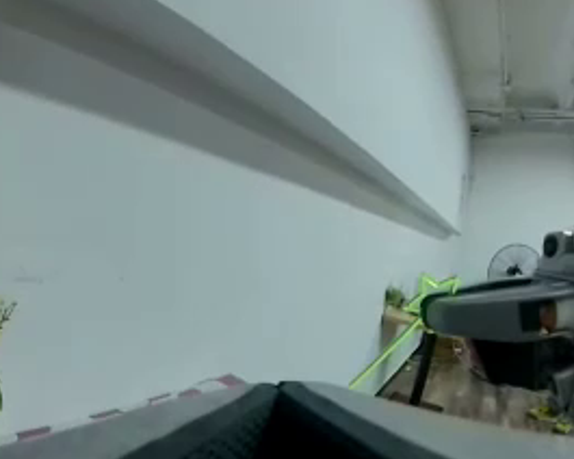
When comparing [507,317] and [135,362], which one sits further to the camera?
[135,362]

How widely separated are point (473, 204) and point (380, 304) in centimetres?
322.0

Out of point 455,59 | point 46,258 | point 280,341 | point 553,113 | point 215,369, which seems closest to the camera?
point 46,258

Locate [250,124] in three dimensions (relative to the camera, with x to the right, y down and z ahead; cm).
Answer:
(-9.4, -27.1, 81.4)

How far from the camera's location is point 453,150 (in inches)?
111.50

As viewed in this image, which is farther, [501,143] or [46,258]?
[501,143]

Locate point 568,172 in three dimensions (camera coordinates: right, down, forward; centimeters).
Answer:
(383.1, -78.5, 364.3)

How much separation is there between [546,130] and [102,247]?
17.467 ft

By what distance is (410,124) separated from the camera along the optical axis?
1.494 meters

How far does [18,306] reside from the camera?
42.3cm

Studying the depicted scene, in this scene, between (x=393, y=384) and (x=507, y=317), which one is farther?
(x=393, y=384)

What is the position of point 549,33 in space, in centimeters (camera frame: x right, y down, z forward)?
(240.8, -179.8, 227.4)

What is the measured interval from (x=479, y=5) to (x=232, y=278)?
2811 millimetres

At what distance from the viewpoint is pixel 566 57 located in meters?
2.477

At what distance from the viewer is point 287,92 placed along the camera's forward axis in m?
0.678

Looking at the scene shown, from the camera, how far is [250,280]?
88.9cm

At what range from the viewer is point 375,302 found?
1.832 m

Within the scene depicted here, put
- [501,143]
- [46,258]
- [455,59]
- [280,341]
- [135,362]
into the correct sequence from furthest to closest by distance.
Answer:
[501,143]
[455,59]
[280,341]
[135,362]
[46,258]

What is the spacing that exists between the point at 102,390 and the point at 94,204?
367mm

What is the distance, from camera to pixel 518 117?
355.5cm

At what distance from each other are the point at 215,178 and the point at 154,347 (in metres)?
0.404

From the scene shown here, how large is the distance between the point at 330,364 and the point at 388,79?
49.41 inches

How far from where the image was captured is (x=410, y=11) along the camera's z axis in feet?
4.709
